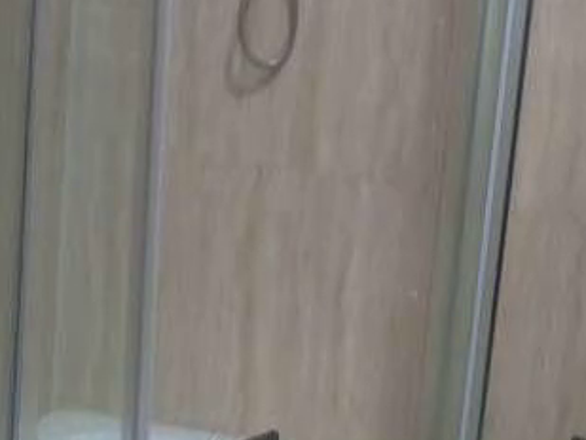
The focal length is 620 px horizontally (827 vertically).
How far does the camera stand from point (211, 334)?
4.384 ft

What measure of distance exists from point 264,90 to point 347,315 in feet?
1.280

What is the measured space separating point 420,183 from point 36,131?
864 mm

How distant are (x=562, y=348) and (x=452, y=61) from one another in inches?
20.37

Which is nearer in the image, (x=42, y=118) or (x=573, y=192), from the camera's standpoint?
(x=42, y=118)

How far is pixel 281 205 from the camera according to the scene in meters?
1.311

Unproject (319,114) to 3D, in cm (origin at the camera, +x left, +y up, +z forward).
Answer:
(-6.2, 16.3, 129.5)

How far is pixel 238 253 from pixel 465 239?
52.4 centimetres

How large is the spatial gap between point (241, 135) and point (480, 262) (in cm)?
58.7

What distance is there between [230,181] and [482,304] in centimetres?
60.1

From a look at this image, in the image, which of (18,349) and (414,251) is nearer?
(18,349)

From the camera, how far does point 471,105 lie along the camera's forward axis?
3.443 feet

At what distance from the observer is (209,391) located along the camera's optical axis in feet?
4.402

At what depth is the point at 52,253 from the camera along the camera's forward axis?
1.850 ft

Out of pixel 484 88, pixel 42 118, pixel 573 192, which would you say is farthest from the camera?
pixel 573 192

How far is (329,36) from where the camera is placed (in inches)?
50.64

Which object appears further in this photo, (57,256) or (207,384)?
(207,384)

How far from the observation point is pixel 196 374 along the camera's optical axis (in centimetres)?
134.3

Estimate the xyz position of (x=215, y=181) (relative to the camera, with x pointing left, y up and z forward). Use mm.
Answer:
(150, 60, 1323)

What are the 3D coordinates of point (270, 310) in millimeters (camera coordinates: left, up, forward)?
(40, -141, 1321)

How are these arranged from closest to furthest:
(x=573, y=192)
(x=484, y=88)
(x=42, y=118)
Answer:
(x=42, y=118), (x=484, y=88), (x=573, y=192)

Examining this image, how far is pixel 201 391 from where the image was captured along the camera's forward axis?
4.407 ft

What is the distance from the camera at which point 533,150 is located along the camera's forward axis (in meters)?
1.243
